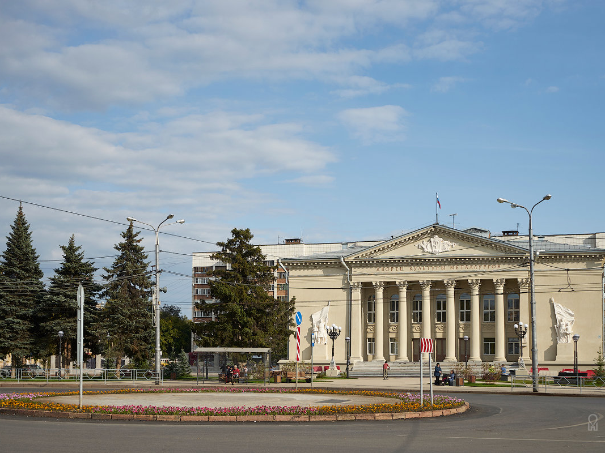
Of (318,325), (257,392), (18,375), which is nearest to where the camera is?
(257,392)

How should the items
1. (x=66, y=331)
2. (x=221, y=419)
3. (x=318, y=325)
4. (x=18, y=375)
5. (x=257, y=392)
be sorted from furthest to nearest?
(x=318, y=325) → (x=66, y=331) → (x=18, y=375) → (x=257, y=392) → (x=221, y=419)

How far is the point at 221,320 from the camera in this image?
2288 inches

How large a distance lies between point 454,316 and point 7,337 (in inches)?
1599

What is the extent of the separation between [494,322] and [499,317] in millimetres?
2023

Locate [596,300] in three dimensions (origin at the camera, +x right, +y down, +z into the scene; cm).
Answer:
(2633, 669, 5989)

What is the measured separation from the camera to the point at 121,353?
60.2 meters

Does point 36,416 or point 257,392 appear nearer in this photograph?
point 36,416

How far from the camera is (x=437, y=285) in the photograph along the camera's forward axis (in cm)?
6648

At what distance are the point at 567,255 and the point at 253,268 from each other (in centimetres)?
2857

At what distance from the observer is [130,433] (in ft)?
48.7

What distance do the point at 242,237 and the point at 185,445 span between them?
47.9 meters

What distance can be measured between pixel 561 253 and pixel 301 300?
2513 cm

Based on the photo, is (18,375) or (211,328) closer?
(18,375)

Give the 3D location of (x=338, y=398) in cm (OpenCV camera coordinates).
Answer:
(137, 651, 2509)

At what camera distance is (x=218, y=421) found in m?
18.0

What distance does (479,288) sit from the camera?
2563 inches

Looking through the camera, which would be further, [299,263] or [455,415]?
[299,263]

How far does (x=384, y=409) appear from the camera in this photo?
20153 millimetres

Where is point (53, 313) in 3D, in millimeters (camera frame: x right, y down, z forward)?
(-21616, 7613, 57208)

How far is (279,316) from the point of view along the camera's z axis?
208 ft

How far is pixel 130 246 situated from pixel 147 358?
10879 millimetres

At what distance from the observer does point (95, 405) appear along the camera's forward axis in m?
20.3
